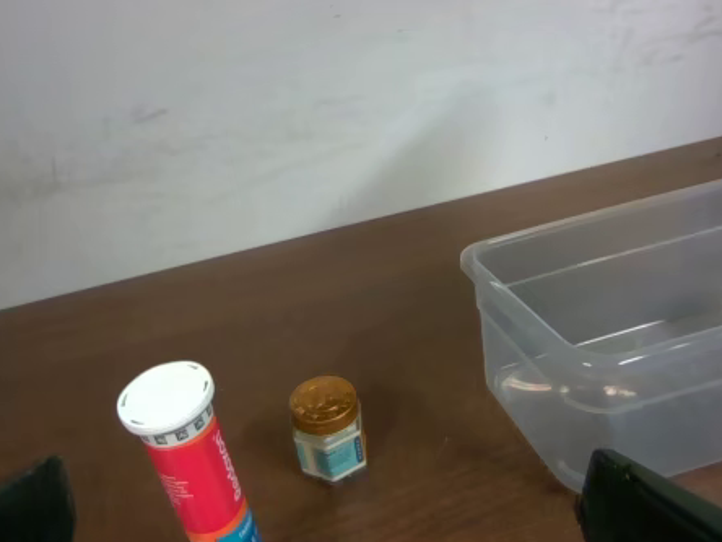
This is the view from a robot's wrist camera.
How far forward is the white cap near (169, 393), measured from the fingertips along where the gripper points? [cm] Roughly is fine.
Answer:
7 centimeters.
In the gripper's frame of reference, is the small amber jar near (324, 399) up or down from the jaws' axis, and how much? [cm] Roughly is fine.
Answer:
11 centimeters down.
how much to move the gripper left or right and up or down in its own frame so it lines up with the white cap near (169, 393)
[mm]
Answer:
54 millimeters to the left, 36 millimeters down.
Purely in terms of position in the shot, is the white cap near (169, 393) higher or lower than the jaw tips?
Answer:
Higher.
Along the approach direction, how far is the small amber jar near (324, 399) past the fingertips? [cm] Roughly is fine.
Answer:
17 centimeters.
